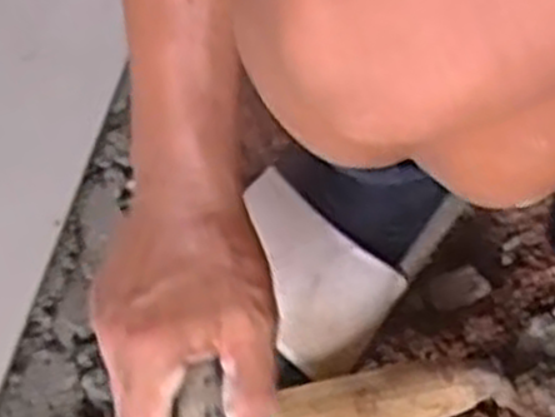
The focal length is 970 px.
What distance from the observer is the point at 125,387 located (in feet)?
1.315

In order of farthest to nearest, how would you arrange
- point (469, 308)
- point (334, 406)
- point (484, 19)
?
1. point (469, 308)
2. point (334, 406)
3. point (484, 19)

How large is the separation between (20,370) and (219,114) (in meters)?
0.213

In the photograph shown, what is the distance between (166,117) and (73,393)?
202mm

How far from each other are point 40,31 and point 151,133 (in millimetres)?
268

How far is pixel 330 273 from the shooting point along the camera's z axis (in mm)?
525

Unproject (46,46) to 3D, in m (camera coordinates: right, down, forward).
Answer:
(-0.154, -0.107, 0.636)

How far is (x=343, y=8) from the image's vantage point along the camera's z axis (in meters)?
0.218

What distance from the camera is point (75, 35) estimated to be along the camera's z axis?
642mm

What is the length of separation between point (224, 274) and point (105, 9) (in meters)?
0.322

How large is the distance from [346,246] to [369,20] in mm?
314

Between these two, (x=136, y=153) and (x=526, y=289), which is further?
(x=526, y=289)

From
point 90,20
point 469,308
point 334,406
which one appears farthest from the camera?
point 90,20

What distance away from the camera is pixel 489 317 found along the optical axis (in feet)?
1.948

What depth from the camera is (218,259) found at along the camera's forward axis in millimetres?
405

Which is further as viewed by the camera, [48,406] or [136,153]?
[48,406]

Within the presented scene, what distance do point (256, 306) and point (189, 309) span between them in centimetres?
3.1

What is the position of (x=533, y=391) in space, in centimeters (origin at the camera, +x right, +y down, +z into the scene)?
(14.5, 10.3, 55.8)

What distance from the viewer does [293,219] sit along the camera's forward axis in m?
0.538

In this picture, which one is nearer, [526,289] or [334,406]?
[334,406]

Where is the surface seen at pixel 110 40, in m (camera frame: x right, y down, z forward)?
(-0.112, -0.112, 0.642)

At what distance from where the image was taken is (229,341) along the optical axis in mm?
407

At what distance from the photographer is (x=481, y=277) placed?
58.5cm
